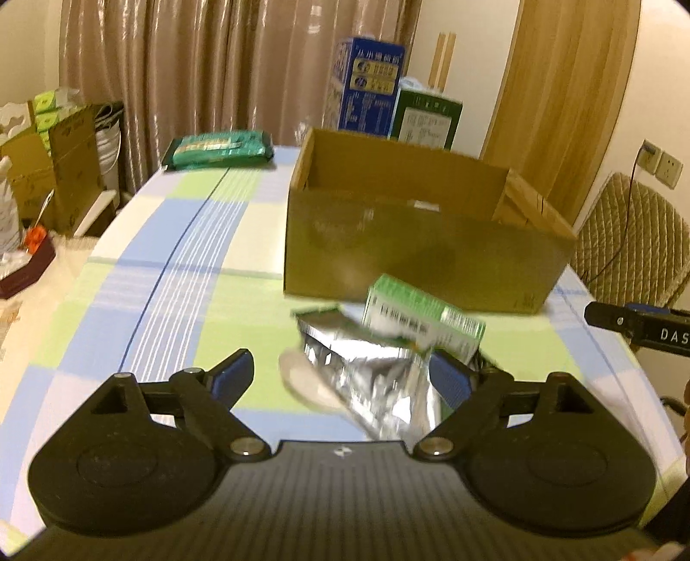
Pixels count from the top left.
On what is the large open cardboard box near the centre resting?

The large open cardboard box is resting on a table with a pastel checked covering.

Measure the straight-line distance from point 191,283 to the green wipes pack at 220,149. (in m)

0.329 m

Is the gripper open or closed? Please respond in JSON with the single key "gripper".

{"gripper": "open"}

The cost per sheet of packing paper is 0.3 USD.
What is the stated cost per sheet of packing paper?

The stated cost is 0.3 USD per sheet.

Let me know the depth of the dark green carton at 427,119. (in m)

0.511 m

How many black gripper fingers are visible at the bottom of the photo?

There are two black gripper fingers visible.

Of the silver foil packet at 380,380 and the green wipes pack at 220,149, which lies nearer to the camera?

The silver foil packet

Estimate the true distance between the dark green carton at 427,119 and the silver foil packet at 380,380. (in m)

0.466 m

